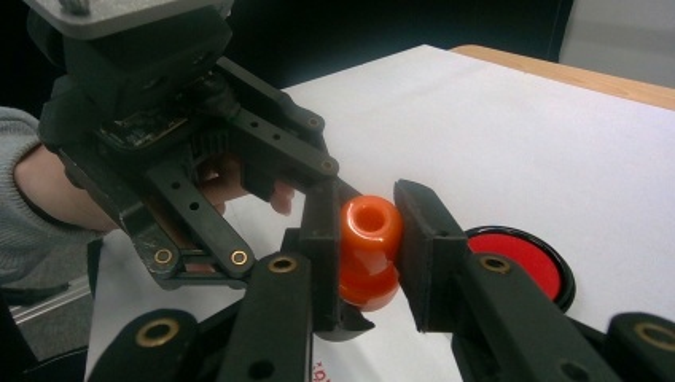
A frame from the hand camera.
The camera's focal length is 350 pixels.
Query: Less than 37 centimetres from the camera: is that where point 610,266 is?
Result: yes
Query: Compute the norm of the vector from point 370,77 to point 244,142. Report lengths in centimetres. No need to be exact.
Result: ~39 centimetres
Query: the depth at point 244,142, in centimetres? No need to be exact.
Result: ~14 centimetres
